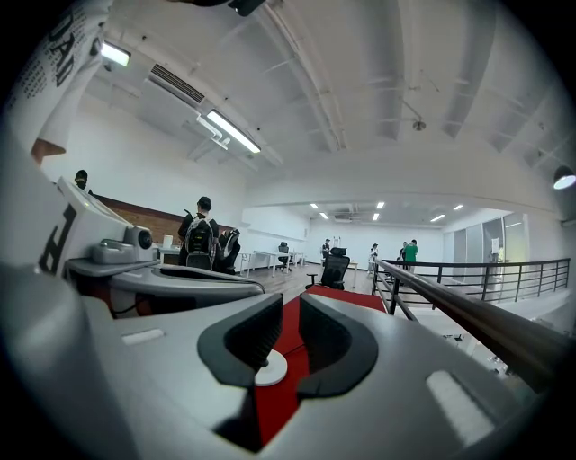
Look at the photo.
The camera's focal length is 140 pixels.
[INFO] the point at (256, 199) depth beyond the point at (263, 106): 173 centimetres
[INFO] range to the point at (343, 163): 241 centimetres
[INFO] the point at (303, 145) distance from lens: 260 centimetres
